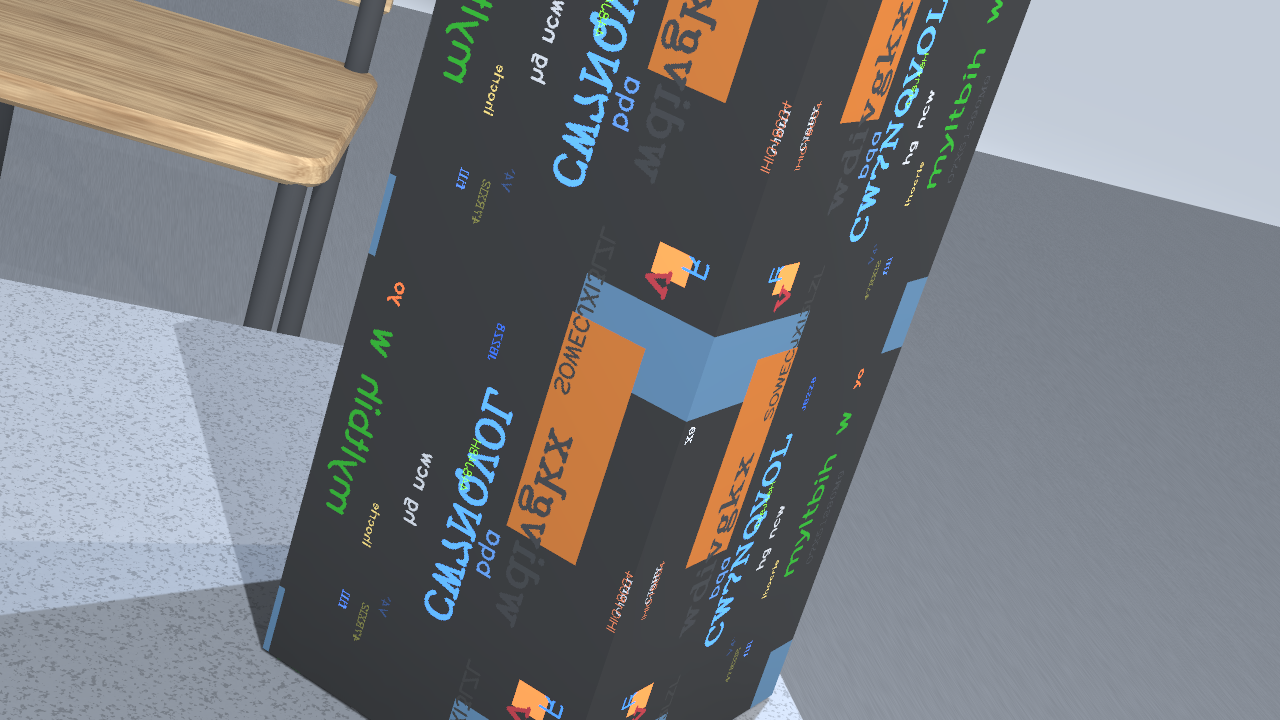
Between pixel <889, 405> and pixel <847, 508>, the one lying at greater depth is pixel <889, 405>.
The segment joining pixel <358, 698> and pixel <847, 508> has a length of 2.37 m.
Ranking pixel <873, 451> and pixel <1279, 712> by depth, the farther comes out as pixel <873, 451>.
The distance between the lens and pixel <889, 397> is 3.22 m.
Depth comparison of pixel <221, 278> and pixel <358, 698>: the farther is pixel <221, 278>.
